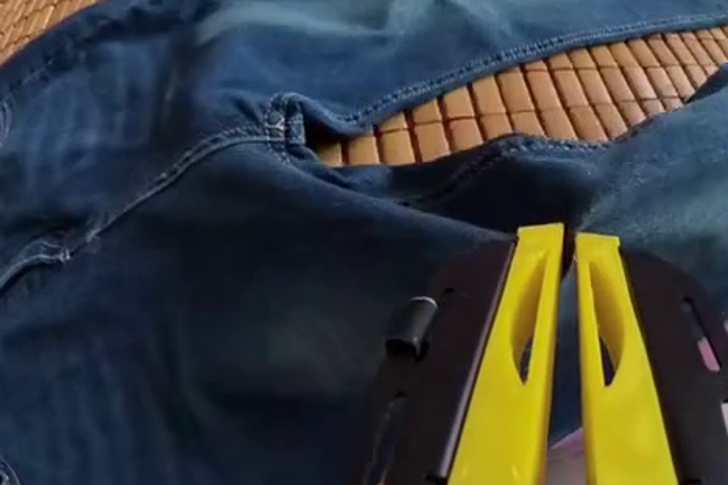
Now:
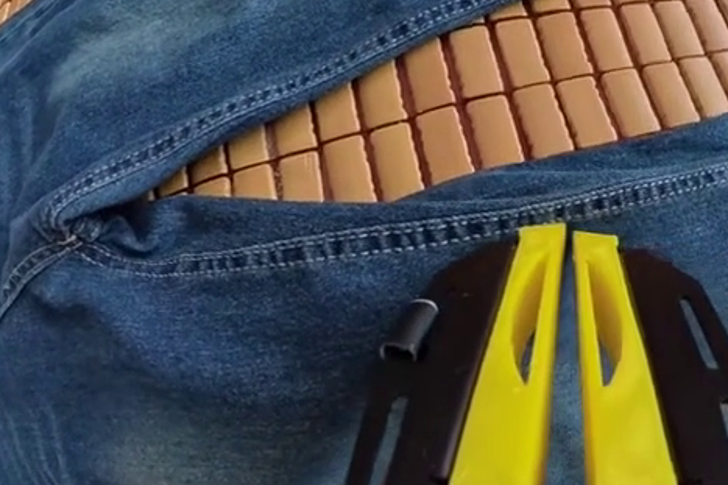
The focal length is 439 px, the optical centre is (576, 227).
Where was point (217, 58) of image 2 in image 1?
[270, 70]
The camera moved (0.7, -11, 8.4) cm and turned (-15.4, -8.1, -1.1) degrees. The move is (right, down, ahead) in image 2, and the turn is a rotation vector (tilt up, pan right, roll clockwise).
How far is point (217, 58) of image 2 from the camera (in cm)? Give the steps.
In image 1: (270, 70)
Lens distortion: too large to triangulate
Depth ≈ 19.5 cm
